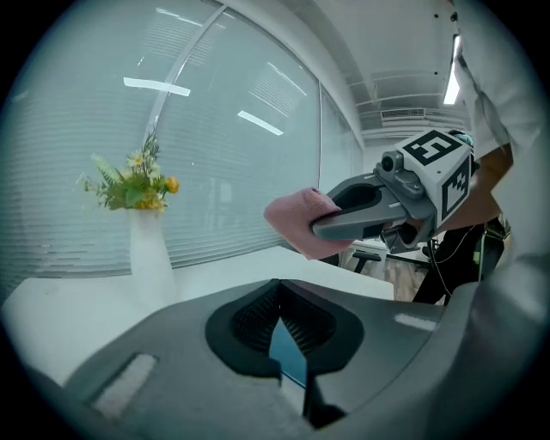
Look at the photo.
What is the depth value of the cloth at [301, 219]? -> Estimated at 0.139 m.
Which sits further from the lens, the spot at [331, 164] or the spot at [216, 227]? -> The spot at [331, 164] sits farther back.
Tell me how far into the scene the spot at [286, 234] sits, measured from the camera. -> About 0.155 m from the camera.
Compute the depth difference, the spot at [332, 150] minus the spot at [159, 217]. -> Depth difference is 0.988 m.
